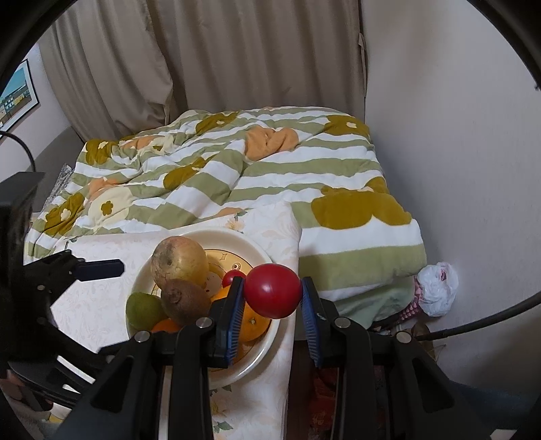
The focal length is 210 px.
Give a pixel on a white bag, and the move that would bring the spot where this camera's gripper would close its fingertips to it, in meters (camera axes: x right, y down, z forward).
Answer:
[438, 284], offset (0.474, 0.115, 0.304)

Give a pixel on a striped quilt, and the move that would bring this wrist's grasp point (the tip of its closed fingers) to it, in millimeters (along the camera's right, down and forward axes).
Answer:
(237, 176), offset (-116, -221, 548)

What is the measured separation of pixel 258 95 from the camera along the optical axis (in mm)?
1083

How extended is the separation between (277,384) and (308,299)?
140 mm

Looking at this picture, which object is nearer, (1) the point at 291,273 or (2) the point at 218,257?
(1) the point at 291,273

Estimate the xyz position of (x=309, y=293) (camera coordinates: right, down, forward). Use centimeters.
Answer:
(1.9, 3.1, 9.9)

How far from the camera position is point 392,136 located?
0.733m

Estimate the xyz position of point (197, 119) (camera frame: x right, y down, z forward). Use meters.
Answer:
(-0.414, -0.626, 0.994)

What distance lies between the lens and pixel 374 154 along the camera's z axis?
662mm

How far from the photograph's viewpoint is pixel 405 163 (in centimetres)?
67.0

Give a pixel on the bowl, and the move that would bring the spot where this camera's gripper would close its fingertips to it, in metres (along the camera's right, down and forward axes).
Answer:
(267, 342), offset (-0.005, 0.066, 0.044)

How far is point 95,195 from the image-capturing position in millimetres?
715

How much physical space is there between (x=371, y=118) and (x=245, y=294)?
1.169 metres

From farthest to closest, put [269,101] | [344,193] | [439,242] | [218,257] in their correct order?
[269,101]
[439,242]
[344,193]
[218,257]

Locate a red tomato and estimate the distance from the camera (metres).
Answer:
(272,291), 0.100 metres

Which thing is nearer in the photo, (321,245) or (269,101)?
(321,245)

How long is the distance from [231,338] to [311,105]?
1.371 meters

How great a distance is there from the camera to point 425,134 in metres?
0.490

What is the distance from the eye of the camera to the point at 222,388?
17.5cm

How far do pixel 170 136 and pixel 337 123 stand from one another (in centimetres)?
83.2

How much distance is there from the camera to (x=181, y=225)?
530 millimetres
